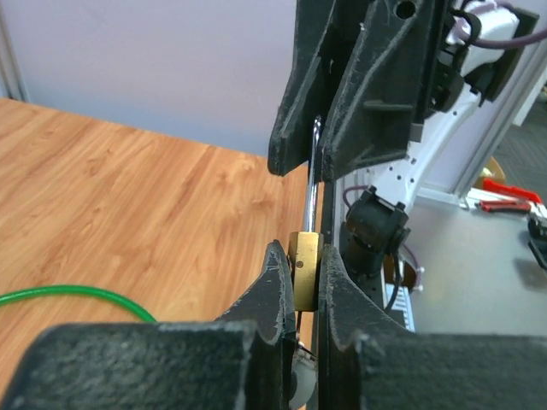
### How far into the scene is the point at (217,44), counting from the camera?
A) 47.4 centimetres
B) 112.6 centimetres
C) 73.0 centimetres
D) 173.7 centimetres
C

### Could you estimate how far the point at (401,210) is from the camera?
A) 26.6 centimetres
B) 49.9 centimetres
B

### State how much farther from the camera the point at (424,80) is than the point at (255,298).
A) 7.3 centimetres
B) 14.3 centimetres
A

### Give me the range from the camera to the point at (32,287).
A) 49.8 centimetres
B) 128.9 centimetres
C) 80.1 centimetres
A

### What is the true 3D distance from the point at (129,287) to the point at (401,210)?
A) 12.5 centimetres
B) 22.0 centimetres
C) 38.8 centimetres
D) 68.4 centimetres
C

